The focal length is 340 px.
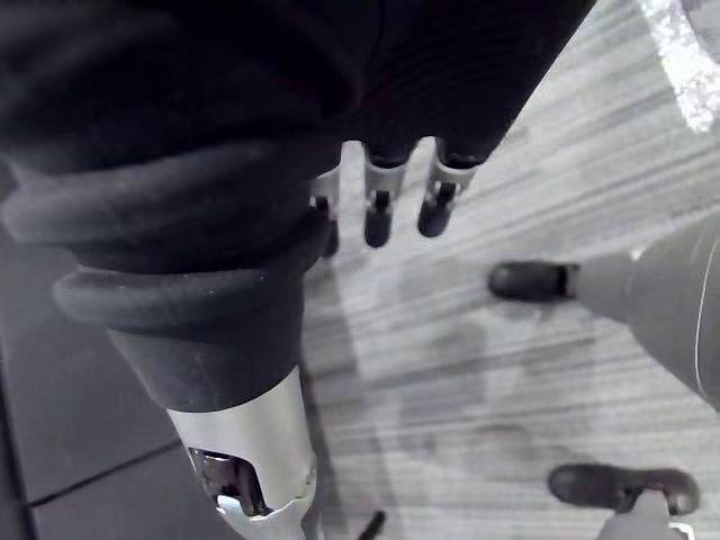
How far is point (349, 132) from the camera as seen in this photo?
0.08 metres

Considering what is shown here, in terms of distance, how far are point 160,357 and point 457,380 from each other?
0.64m

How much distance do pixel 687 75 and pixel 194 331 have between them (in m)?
0.72

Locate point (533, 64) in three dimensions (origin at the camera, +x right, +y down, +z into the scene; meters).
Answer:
(0.037, -0.045, 0.069)

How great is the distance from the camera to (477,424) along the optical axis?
615 mm

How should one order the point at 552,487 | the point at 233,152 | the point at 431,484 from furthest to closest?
the point at 431,484
the point at 552,487
the point at 233,152

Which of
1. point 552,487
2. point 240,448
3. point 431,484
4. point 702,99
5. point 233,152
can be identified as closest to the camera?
point 233,152

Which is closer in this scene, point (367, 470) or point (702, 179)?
point (702, 179)

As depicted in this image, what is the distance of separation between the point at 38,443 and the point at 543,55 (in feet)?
1.45

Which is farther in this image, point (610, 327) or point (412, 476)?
point (412, 476)

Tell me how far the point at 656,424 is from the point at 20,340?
805 mm

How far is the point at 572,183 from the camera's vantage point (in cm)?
53.2

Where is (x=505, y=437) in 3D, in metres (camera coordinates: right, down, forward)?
(0.272, 0.277, 0.595)

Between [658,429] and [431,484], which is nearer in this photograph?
[658,429]

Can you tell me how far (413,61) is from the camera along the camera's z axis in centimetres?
6.3

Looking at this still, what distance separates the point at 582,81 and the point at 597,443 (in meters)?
0.58

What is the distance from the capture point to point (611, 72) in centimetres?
51.1

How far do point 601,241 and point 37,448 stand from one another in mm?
735

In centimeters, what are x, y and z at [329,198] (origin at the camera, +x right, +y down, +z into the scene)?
(-0.9, -3.4, 13.8)

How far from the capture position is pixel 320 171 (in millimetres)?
64

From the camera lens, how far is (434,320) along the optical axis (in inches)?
25.12

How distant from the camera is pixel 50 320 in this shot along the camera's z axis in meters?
0.33

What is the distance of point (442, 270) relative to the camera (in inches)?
24.66
